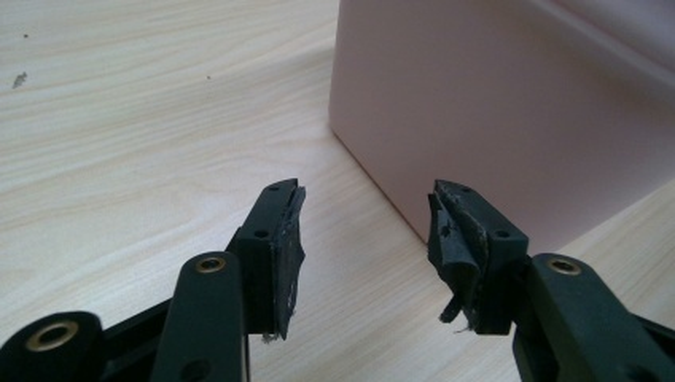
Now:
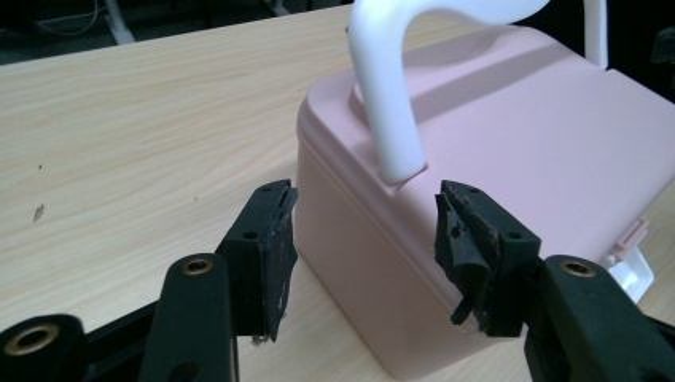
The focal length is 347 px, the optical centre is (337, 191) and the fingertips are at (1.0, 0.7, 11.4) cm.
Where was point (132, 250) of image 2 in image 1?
[130, 125]
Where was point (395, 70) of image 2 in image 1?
out of view
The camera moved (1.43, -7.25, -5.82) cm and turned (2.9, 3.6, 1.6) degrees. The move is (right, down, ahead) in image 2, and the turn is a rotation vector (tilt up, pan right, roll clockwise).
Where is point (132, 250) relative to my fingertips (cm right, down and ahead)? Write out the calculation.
Match in image 1: (130, 125)
Lens distortion: small
Without the rotation = (130, 125) rotated by (-2.9, -3.6, -1.6) degrees = (99, 147)
Parallax in y = 147 - 250 = -103 px
Pixels from centre = 147 - 191 = -44 px
Depth = (focal length × move down - pixels from centre × move ahead) / parallax = (347 × (-7.25) - (-44) × (-5.82)) / (-103) = (-2515.75 - 256.08) / (-103) = -2771.83 / (-103) = 26.9 cm
Right of the camera ≈ -16.0 cm
Down from the camera ≈ 4.7 cm
Offset = (right, down, depth) - fingertips = (-16.0, 4.7, 26.9) - (1.0, 0.7, 11.4) = (-17.0, 4.0, 15.5) cm
If I closed now, would that point be between the fingertips? no
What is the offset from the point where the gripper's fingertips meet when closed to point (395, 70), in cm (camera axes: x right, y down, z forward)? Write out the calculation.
Match in image 1: out of view, so can't triangulate
Depth by eye ≈ 13.2 cm
Right of the camera = (x - centre x) × depth / focal length = (395 - 337) × 13.2 / 347 = 2.2 cm
Down from the camera = (y - centre y) × depth / focal length = (70 - 191) × 13.2 / 347 = -4.6 cm
Offset = (right, down, depth) - fingertips = (2.2, -4.6, 13.2) - (1.0, 0.7, 11.4) = (1.2, -5.3, 1.8) cm
If I closed now, would that point be between the fingertips? no
